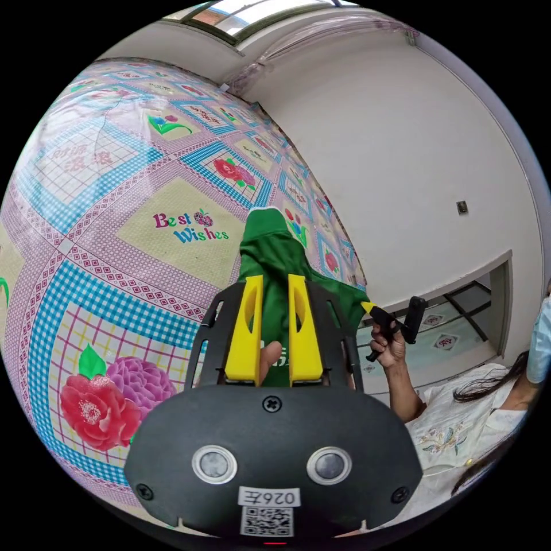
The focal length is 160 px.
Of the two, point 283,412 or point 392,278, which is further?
point 392,278

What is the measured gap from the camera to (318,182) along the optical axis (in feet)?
4.175

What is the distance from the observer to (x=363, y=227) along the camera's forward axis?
1.235m

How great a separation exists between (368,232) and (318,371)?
145.7 cm

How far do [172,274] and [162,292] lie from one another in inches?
1.30

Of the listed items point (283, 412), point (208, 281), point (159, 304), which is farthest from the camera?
point (208, 281)

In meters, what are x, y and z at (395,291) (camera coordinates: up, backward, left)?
(-0.100, -1.253, -1.080)

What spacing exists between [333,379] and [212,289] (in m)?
0.240

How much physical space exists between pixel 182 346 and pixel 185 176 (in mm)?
336

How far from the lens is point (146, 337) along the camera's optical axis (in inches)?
6.21

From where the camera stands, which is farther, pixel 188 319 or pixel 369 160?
pixel 369 160

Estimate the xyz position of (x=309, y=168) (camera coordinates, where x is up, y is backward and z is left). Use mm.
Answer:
(1027, -1260, -287)

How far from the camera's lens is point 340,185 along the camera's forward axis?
1.194m

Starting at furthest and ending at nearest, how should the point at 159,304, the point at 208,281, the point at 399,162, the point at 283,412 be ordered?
the point at 399,162 > the point at 208,281 > the point at 159,304 > the point at 283,412

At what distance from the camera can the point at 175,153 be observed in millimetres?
266

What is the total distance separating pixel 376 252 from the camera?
1250mm

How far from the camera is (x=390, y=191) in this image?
99.9cm

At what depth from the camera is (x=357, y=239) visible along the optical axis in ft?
4.263

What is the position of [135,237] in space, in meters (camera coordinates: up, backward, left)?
(0.063, -0.178, 0.211)

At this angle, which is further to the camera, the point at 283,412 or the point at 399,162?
the point at 399,162

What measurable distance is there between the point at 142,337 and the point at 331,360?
0.710 ft

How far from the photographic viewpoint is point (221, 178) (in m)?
0.367

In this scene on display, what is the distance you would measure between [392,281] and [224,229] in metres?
1.473
